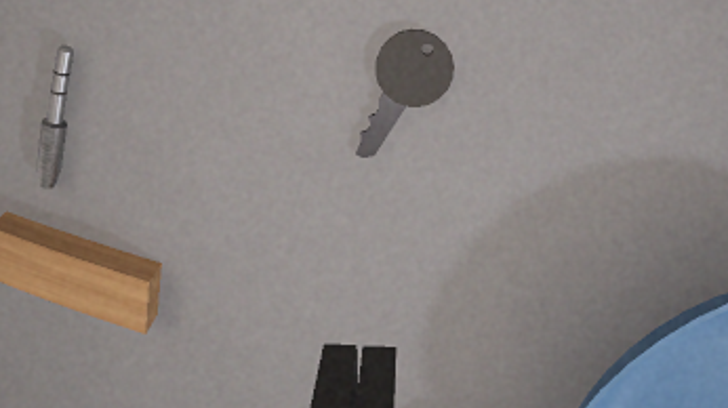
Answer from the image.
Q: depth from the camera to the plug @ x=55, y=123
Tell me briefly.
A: Looks like 210 millimetres.
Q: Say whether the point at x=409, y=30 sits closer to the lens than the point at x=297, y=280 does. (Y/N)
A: Y
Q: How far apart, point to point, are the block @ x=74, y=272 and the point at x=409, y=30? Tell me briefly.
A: Somewhere around 159 millimetres.
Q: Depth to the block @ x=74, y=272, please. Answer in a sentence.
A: The camera is 227 millimetres from the block @ x=74, y=272.
